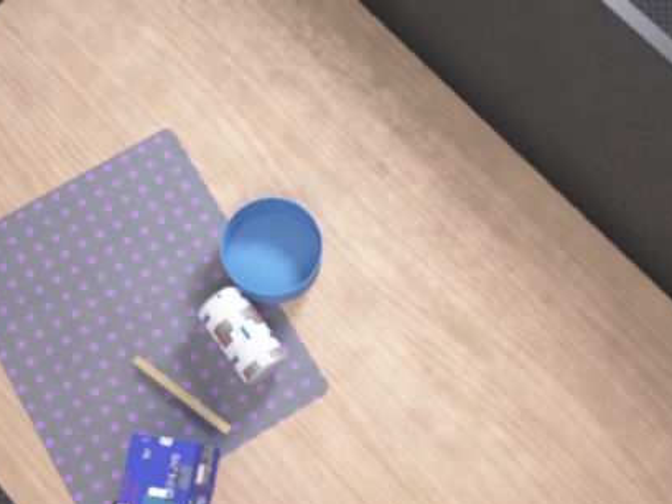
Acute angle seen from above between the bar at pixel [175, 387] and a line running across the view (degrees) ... 36
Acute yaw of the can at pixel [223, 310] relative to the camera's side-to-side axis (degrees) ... 54
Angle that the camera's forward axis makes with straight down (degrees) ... 16
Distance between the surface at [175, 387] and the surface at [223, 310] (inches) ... 5.1
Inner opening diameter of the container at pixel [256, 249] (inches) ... 5.3
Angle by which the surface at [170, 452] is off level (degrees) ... 0
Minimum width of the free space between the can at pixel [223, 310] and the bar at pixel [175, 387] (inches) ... 2.3
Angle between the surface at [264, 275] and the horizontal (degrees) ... 0
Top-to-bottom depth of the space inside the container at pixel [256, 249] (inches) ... 2.4
